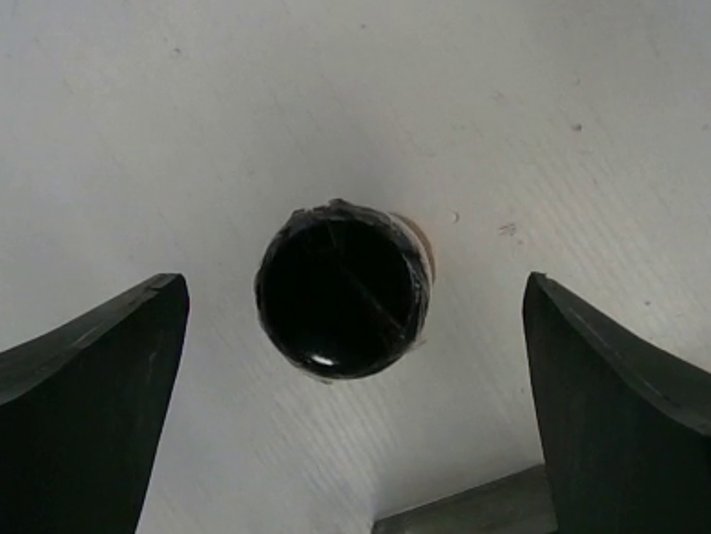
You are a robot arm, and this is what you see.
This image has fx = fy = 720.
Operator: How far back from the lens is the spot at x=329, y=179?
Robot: 270 millimeters
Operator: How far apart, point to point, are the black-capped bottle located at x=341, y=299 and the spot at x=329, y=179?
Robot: 112 millimeters
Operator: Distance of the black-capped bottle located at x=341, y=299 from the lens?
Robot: 166 millimeters
